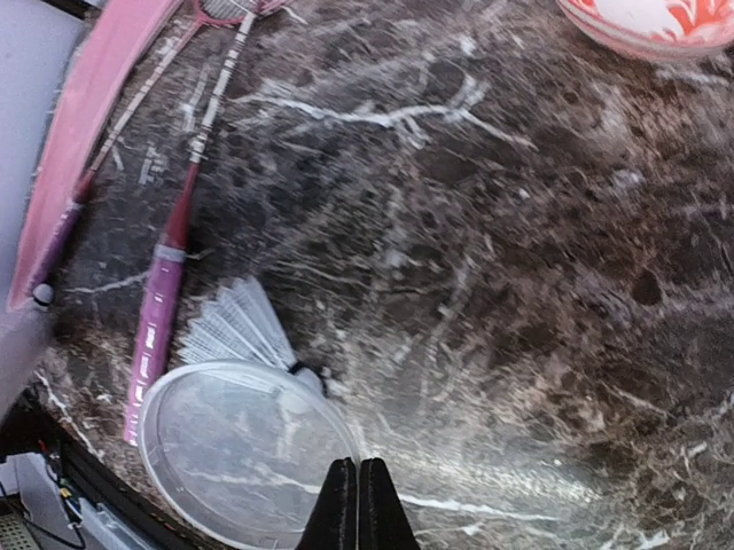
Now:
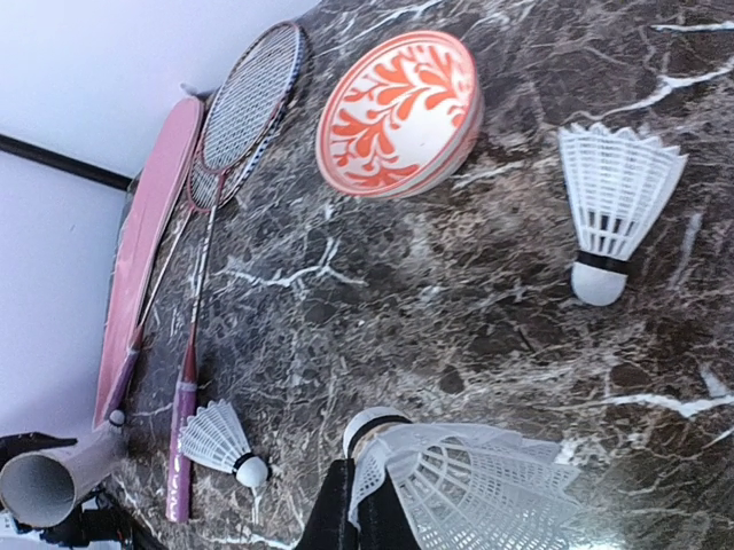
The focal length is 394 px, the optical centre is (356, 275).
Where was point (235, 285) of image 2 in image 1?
[277, 117]
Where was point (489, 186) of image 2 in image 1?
[694, 88]
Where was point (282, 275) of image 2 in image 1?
[376, 110]
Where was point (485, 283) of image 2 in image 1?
[692, 188]
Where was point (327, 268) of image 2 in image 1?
[465, 114]
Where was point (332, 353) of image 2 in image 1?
[468, 227]
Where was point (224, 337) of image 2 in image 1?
[245, 186]
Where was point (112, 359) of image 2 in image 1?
[42, 217]
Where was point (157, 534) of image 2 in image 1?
[97, 452]
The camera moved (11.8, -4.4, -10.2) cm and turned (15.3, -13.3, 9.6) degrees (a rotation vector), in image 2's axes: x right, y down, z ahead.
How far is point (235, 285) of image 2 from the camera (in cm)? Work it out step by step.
In image 1: (277, 117)
Lens distortion: too large to triangulate
Estimated depth ≈ 38.8 cm
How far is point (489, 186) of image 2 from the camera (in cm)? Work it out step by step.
In image 1: (694, 88)
Lens distortion: too large to triangulate
Estimated depth ≈ 22.5 cm
